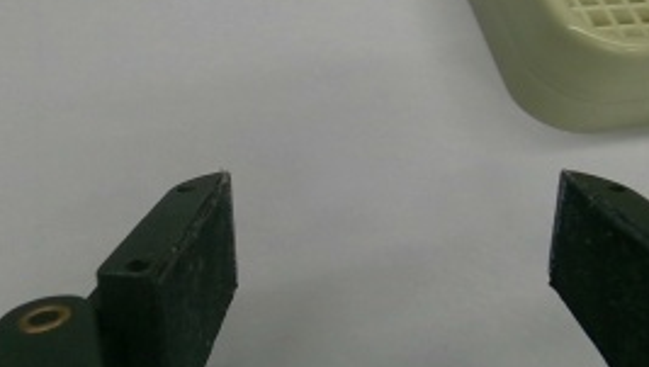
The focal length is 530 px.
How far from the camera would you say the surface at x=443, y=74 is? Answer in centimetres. Around 17.4 centimetres
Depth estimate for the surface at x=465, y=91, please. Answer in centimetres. Around 17.0 centimetres
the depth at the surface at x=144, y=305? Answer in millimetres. Around 68 millimetres
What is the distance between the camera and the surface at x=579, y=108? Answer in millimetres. Around 156 millimetres
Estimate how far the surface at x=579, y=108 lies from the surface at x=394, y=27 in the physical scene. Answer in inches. Around 2.7 inches
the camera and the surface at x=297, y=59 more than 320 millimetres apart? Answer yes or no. No
